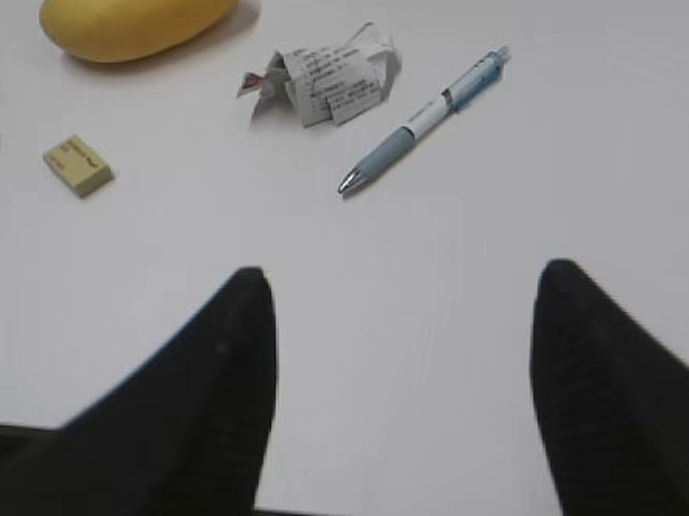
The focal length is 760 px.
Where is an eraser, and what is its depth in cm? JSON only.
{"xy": [70, 159], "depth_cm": 40.8}
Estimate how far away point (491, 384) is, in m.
0.343
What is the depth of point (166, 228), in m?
0.395
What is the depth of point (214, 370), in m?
0.087
